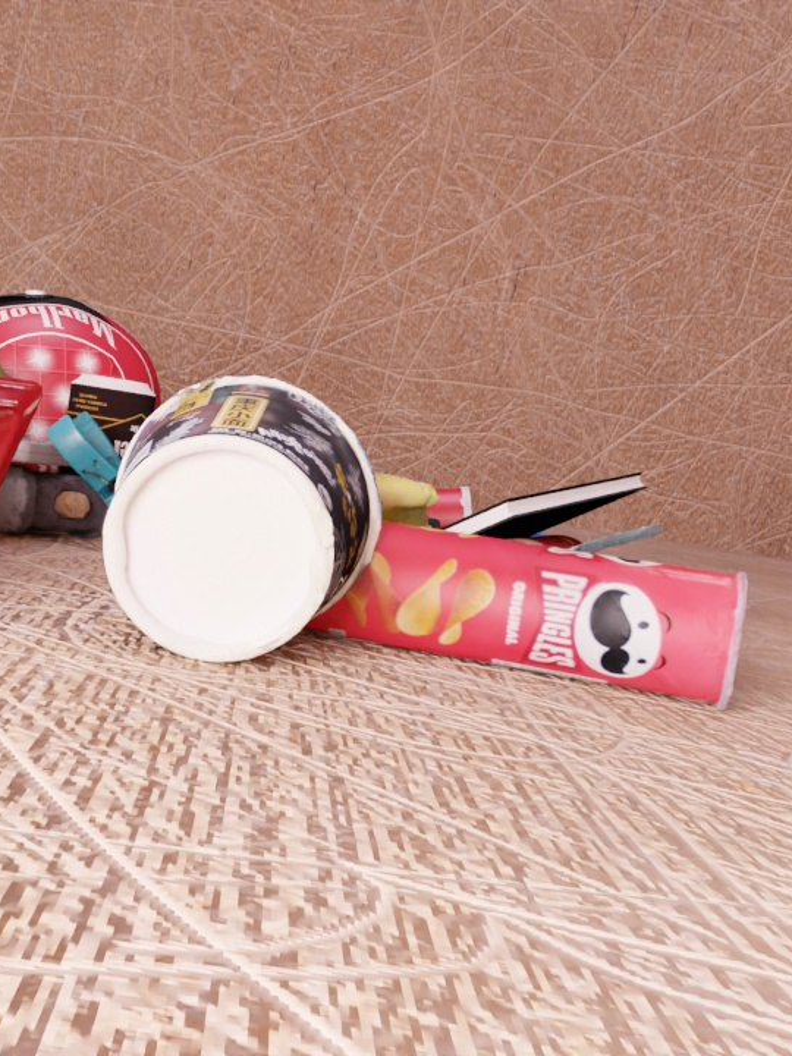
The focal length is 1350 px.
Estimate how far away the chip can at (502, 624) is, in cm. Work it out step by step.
Edges: (364, 574), (741, 641)
Actual size parallel to the image plane ≈ 20.5 cm
Size in the image = sqrt((741 - 364)^2 + (641 - 574)^2) = 383 px
Distance = focal length * actual size / size in the image = 1350 * 20.5 / 383 = 72.3 cm
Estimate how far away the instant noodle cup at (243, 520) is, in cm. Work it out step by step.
Edges: (241, 375), (241, 661)
Actual size parallel to the image plane ≈ 13.7 cm
Size in the image = 661 - 375 = 286 px
Distance = focal length * actual size / size in the image = 1350 * 13.7 / 286 = 64.7 cm
